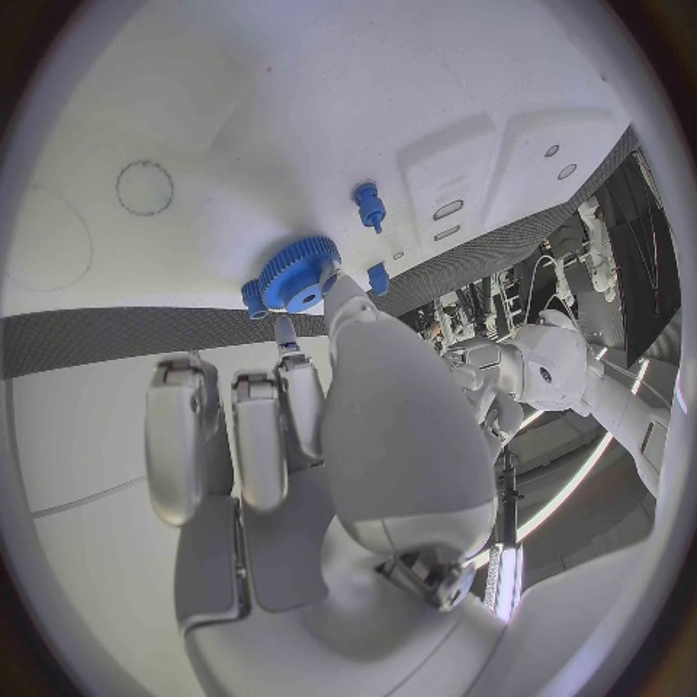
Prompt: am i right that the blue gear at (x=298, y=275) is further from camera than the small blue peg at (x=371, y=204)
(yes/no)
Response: yes

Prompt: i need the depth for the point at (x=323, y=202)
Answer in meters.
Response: 0.095 meters

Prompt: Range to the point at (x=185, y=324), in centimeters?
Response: 17.2 centimeters

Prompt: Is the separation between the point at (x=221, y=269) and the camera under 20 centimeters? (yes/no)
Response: yes

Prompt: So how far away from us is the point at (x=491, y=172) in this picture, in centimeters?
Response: 8.8 centimeters

